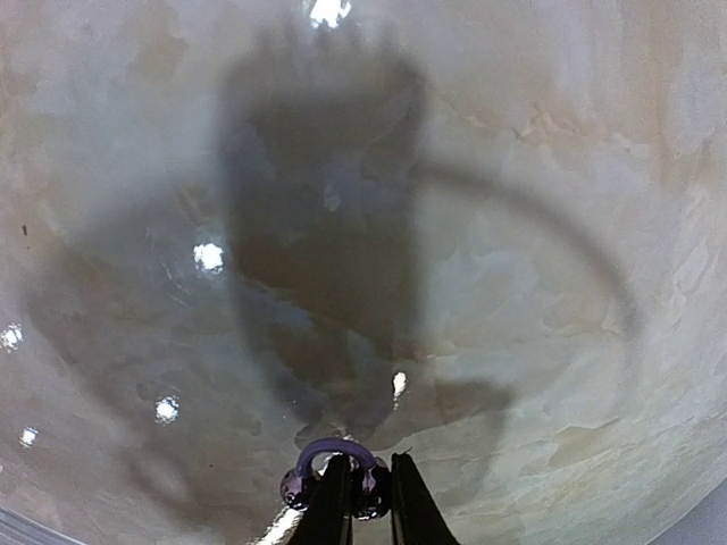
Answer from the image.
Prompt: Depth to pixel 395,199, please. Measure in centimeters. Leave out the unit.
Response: 7.2

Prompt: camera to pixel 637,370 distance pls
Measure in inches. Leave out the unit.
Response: 4.2

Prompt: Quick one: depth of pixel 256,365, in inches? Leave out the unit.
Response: 3.4

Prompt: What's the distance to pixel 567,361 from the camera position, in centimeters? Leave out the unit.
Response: 9.9

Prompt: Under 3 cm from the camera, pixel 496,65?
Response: Nope

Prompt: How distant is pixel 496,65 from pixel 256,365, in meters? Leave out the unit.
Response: 0.082

